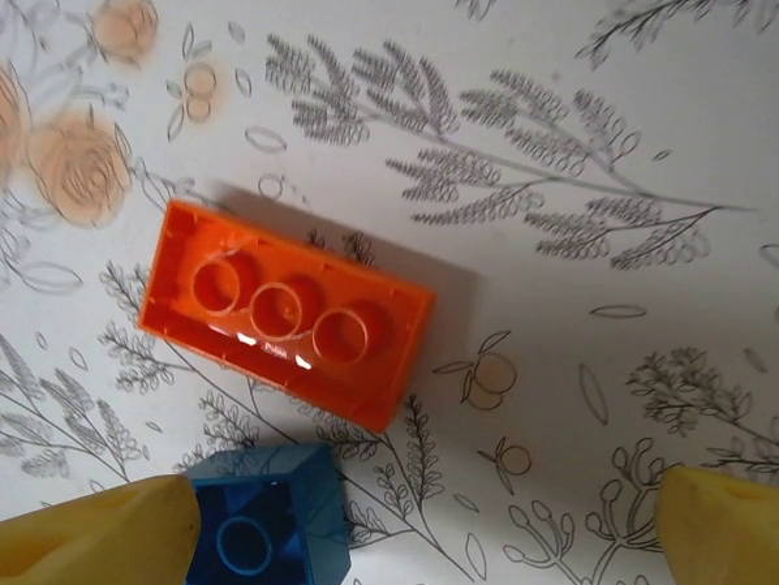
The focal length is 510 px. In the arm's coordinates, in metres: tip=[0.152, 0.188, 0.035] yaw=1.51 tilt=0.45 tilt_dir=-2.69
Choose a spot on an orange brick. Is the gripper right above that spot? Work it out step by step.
Orange brick: pixel (293, 317)
Spot straight below the gripper: (451, 449)
Gap right in the image ~ -0.035 m
Gap up in the image ~ 0.032 m
Image right, in the arm's axes = (cos(yaw), sin(yaw)) = (cos(1.51), sin(1.51)) = (0.061, 0.998)
Image up, in the arm's axes = (-sin(yaw), cos(yaw)) = (-0.998, 0.061)
Move = gap right * image right + gap up * image up = -0.035 * (0.061, 0.998) + 0.032 * (-0.998, 0.061) = (-0.034, -0.033) m
New position = tip + move = (0.152, 0.188) + (-0.034, -0.033) = (0.118, 0.155) m
Distance to move = sqrt((-0.034)**2 + (-0.033)**2) = 0.047 m
Lined up (within 0.02 m)? 0.047 >= 0.02, so no
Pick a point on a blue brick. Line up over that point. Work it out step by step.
Blue brick: pixel (267, 543)
Spot straight below the gripper: (451, 449)
Gap right in the image ~ -0.035 m
Gap up in the image ~ -0.015 m
Image right, in the arm's axes = (cos(yaw), sin(yaw)) = (cos(1.51), sin(1.51)) = (0.061, 0.998)
Image up, in the arm's axes = (-sin(yaw), cos(yaw)) = (-0.998, 0.061)
Move = gap right * image right + gap up * image up = -0.035 * (0.061, 0.998) + (-0.015) * (-0.998, 0.061) = (0.013, -0.036) m
New position = tip + move = (0.152, 0.188) + (0.013, -0.036) = (0.165, 0.152) m
Distance to move = sqrt(0.013**2 + (-0.036)**2) = 0.038 m
Lined up before the move (within 0.02 m)? 0.038 >= 0.02, so no
